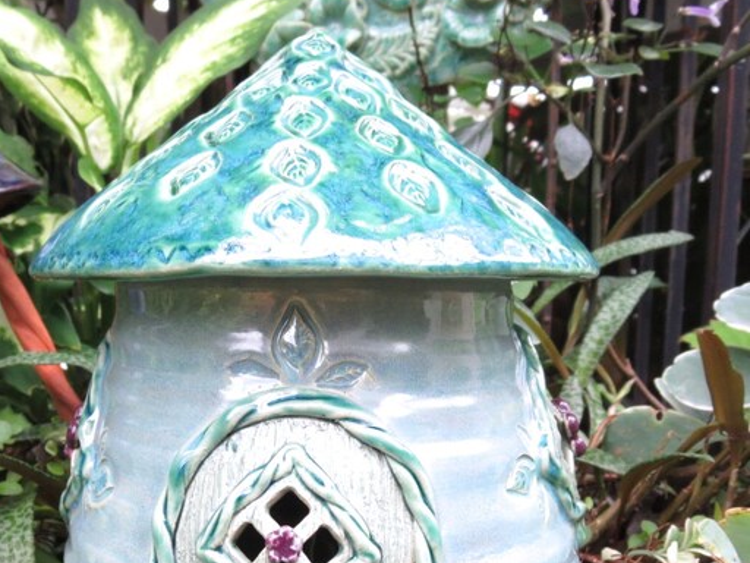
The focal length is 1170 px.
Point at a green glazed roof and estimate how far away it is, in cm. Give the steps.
Pixel: (314, 194)
Endpoints: (76, 211), (586, 251)
Apparent size = sqrt((586 - 76)^2 + (251 - 211)^2) = 512 px
Actual size ≈ 15.0 cm
Depth = focal length * actual size / apparent size = 1170 * 15.0 / 512 = 34.3 cm
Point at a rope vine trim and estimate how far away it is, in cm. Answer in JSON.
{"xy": [416, 506], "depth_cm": 34.6}
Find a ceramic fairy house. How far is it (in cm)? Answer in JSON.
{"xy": [317, 420], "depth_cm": 34.9}
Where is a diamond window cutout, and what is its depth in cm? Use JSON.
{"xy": [287, 540], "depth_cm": 34.0}
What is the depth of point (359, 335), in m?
0.354
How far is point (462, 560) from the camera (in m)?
0.356
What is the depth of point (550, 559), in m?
0.383
